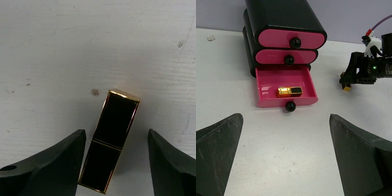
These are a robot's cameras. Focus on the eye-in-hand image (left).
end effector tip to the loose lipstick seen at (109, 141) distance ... 17 mm
